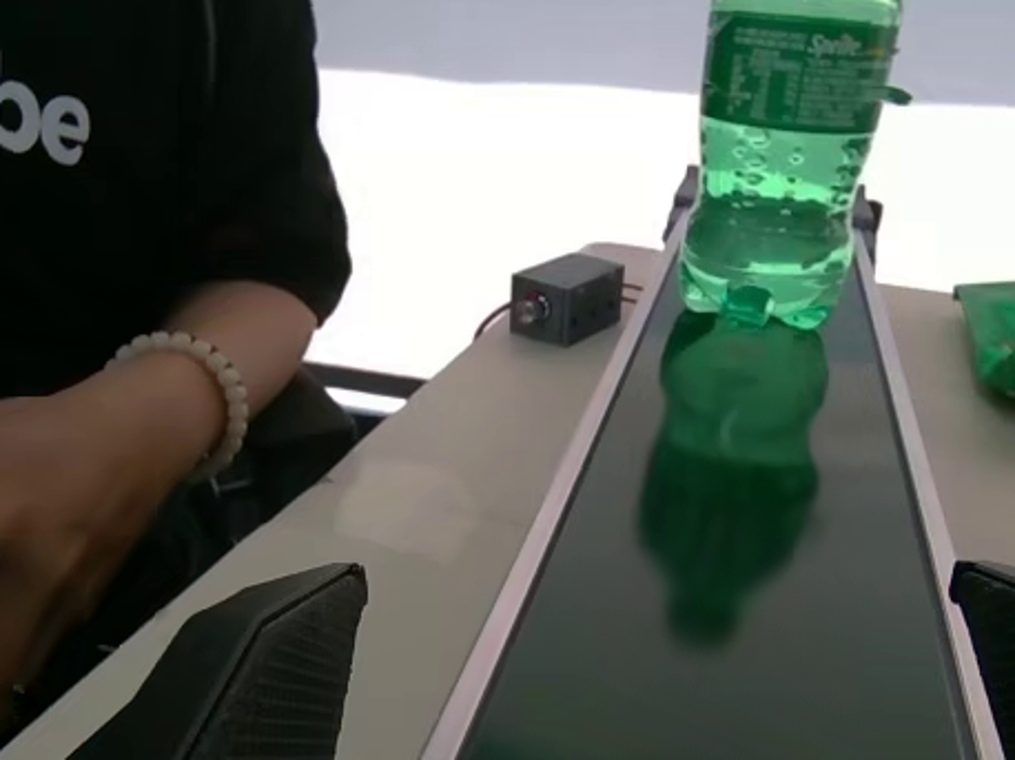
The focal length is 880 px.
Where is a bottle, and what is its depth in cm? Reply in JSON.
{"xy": [792, 149], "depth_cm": 28.4}
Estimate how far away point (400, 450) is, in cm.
38.5
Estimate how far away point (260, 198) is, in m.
0.49
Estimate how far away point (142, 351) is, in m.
0.40
